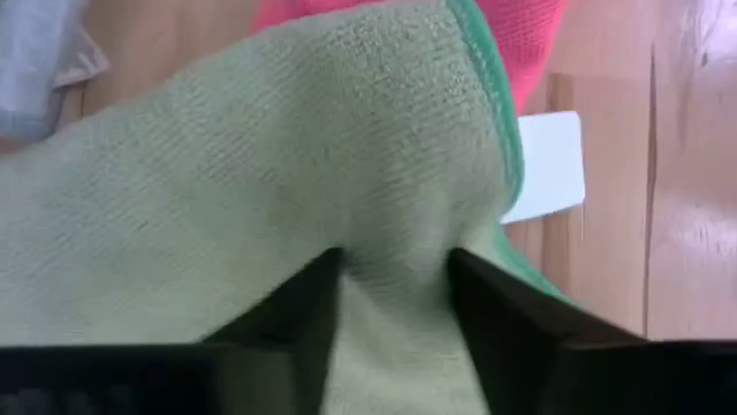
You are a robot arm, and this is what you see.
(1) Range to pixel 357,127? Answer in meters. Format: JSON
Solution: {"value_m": 0.097}
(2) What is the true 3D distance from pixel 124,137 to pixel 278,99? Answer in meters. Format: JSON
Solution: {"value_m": 0.045}
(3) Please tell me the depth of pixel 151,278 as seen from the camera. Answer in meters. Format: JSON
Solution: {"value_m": 0.116}
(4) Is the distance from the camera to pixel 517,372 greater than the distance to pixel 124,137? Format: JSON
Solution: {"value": false}
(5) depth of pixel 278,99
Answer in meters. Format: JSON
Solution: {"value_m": 0.100}
